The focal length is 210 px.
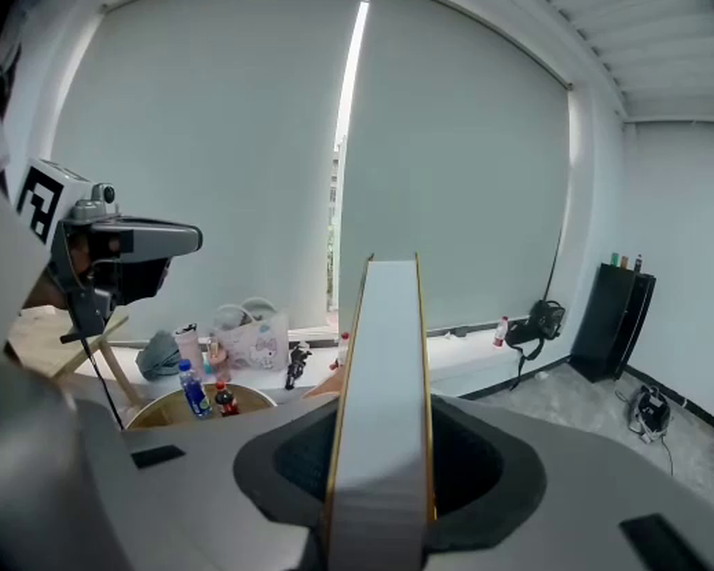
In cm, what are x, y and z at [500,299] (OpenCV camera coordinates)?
(97.0, 9.0, 121.4)

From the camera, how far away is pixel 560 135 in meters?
0.93

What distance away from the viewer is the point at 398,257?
987 millimetres

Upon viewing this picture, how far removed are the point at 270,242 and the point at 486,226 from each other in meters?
1.14

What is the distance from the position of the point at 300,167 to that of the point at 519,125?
131.9 centimetres

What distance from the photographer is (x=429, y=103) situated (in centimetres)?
78.8

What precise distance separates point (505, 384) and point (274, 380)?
1.51 meters

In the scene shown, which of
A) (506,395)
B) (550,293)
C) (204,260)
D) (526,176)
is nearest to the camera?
(204,260)

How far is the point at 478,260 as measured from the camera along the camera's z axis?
3.559ft

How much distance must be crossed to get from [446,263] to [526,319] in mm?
994

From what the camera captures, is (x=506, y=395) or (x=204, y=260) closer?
(x=204, y=260)

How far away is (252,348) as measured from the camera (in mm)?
877

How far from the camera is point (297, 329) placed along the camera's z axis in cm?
110.5

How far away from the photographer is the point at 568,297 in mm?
1152

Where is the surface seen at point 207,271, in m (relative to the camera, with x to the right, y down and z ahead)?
(-0.697, -0.067, 0.891)

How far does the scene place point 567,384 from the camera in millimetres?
1103

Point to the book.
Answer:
(381, 403)
